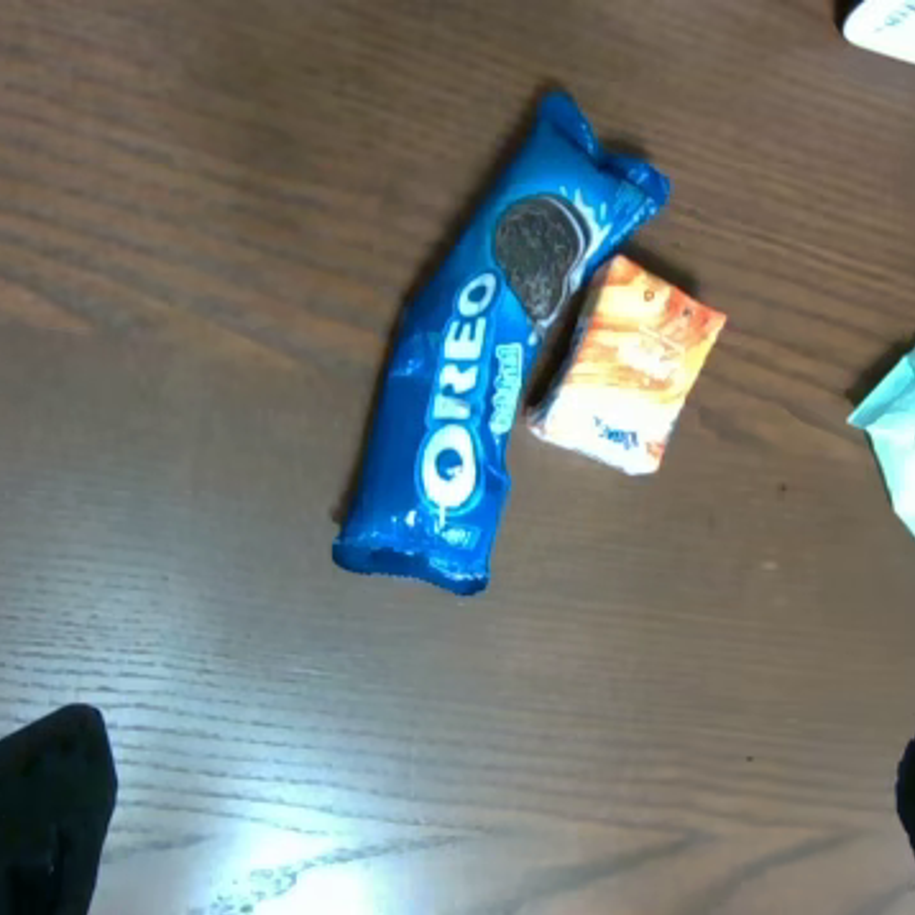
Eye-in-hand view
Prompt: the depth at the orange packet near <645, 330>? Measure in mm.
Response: It's about 315mm away.

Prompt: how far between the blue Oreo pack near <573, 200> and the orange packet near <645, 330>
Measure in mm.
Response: Close to 55mm.

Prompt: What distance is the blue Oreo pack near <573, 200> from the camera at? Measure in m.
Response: Depth: 0.305m.

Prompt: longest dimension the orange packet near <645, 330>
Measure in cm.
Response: 7.1cm or so.

